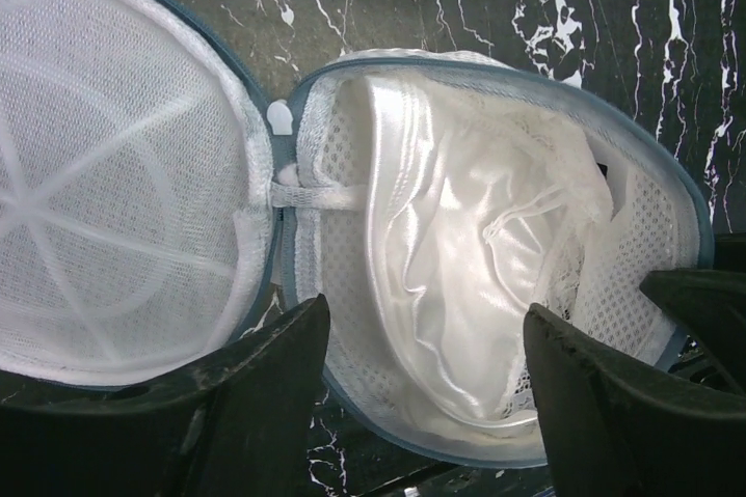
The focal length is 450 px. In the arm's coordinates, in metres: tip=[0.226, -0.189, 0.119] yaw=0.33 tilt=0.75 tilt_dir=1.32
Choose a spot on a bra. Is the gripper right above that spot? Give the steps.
Bra: pixel (454, 258)
Going straight down, the gripper lands at: (398, 288)
Offset right in the picture: about 0.032 m
Offset up in the picture: about 0.004 m
Picture right, in the arm's axes = (cos(yaw), sin(yaw)) = (cos(0.33), sin(0.33)) = (0.946, 0.324)
Picture up, in the arm's axes = (-sin(yaw), cos(yaw)) = (-0.324, 0.946)
Move = offset right * picture right + offset up * picture up = 0.032 * (0.946, 0.324) + 0.004 * (-0.324, 0.946) = (0.029, 0.014) m
New position = tip + move = (0.226, -0.189) + (0.029, 0.014) = (0.255, -0.175) m
Length of the move = sqrt(0.029^2 + 0.014^2) = 0.032 m
Lined up (within 0.02 m)? 0.032 >= 0.02, so no
